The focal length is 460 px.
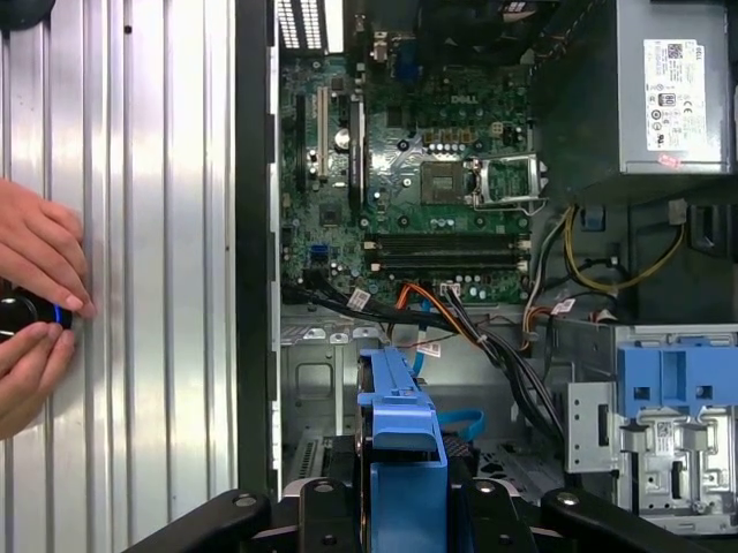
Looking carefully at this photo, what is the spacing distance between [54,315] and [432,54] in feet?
1.358

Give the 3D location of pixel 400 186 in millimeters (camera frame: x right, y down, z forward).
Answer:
(34, -94, 449)

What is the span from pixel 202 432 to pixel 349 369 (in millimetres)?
162

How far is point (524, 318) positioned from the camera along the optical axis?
0.442m

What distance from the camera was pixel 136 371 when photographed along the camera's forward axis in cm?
45.6

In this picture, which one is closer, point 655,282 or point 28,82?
point 655,282

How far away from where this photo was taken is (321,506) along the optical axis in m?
0.099

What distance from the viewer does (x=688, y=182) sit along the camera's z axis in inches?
13.27

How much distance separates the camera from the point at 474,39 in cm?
36.4

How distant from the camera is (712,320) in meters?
0.339

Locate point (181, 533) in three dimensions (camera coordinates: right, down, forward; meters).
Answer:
(-0.037, 0.051, 0.091)

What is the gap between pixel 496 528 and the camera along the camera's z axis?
0.302ft

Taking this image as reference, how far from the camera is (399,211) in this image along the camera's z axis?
17.67 inches

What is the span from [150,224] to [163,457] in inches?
9.27

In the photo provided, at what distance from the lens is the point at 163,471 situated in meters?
0.455

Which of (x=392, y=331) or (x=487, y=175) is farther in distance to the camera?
(x=487, y=175)

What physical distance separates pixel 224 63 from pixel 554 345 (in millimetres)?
420

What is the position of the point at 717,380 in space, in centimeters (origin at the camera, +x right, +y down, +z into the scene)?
(23.4, 6.6, 30.2)

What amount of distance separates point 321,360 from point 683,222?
1.123ft

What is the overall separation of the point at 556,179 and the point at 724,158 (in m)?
0.123

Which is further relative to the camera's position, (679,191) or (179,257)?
(179,257)

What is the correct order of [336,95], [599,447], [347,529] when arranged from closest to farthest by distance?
[347,529]
[599,447]
[336,95]

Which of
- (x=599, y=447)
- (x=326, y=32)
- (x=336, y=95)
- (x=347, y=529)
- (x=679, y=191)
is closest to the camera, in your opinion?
(x=347, y=529)
